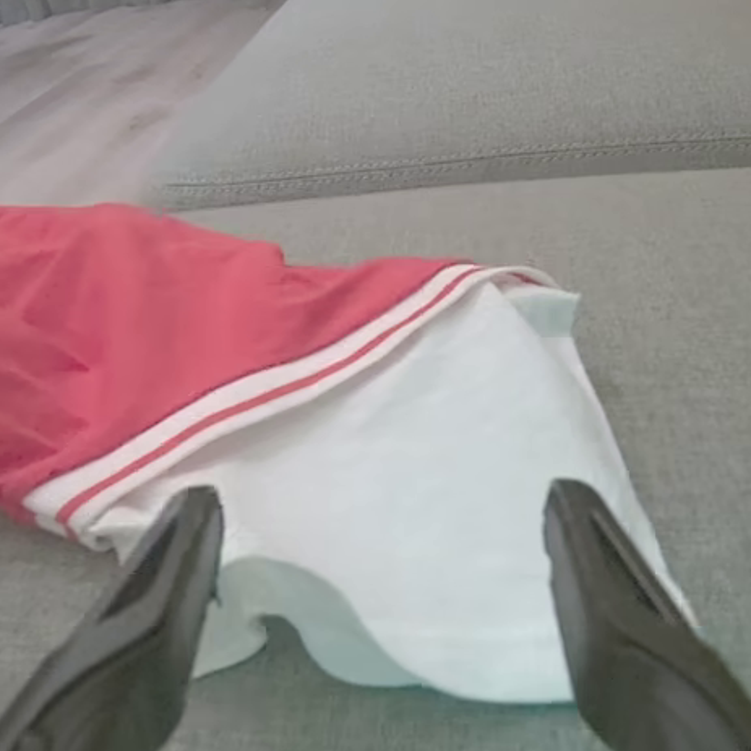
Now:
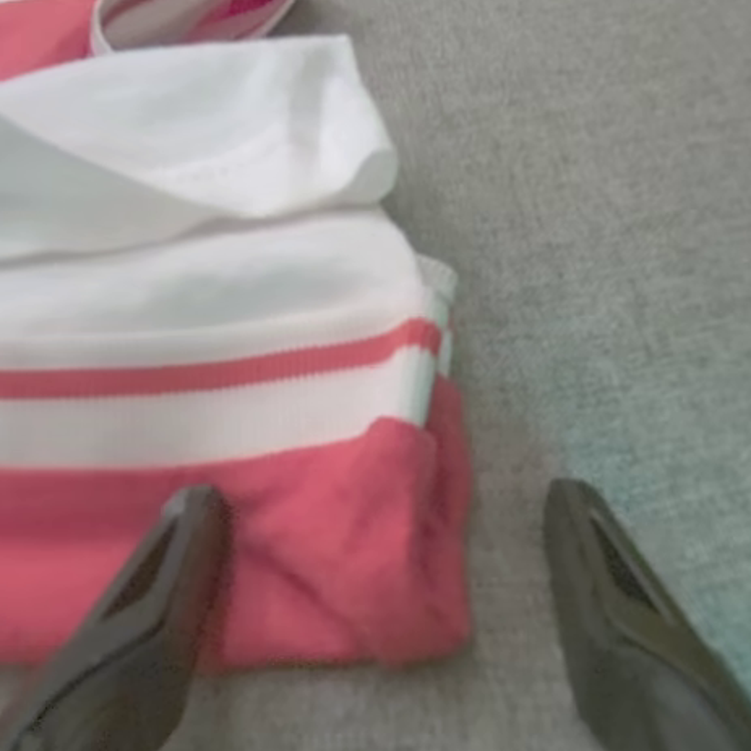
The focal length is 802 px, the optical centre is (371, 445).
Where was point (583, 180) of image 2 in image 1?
[712, 453]
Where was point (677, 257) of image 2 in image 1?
out of view
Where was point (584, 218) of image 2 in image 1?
[713, 480]
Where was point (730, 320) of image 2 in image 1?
out of view
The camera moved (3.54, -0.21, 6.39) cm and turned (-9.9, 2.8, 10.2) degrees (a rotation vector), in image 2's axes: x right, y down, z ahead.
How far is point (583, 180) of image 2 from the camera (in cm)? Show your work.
In image 1: (712, 453)
Lens distortion: small
Without the rotation = (712, 453) rotated by (9.9, -2.8, -10.2) degrees = (657, 258)
Shift in y = 258 − 180 = 78 px
Pixels from centre = 258 − 445 = -187 px
Depth = (focal length × move down − pixels from centre × move ahead) ÷ shift = (802 × (-0.21) − (-187) × 6.39) ÷ 78 = (-168.42 − (-1194.93)) ÷ 78 = 1026.51 ÷ 78 = 13.2 cm
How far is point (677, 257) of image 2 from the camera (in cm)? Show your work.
In image 1: out of view, so can't triangulate
Depth by eye ≈ 12.0 cm
